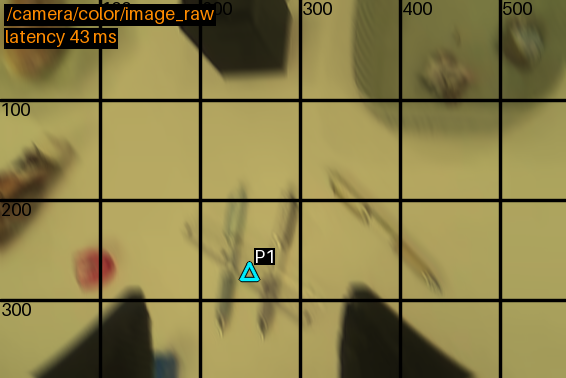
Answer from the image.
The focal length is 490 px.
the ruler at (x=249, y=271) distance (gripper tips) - 0.36 metres.
